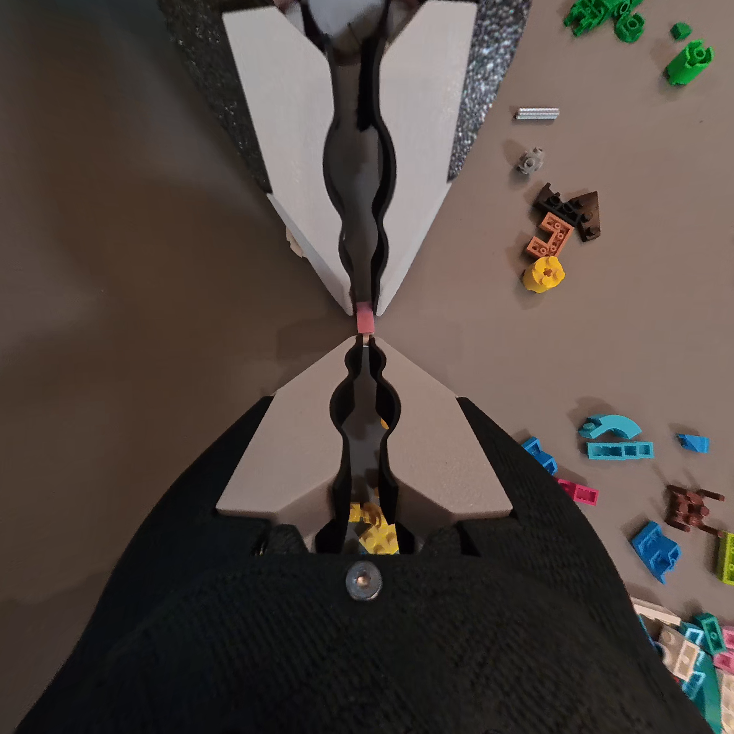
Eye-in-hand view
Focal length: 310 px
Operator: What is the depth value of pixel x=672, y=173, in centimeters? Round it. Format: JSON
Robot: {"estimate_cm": 17}
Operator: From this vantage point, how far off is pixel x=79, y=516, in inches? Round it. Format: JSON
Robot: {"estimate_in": 6}
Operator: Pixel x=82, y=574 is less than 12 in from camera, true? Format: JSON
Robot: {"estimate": true}
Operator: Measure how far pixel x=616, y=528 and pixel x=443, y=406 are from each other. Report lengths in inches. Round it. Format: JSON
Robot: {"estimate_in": 5}
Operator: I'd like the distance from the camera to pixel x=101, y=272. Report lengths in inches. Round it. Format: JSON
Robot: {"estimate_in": 6}
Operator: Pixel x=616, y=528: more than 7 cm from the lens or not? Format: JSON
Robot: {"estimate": true}
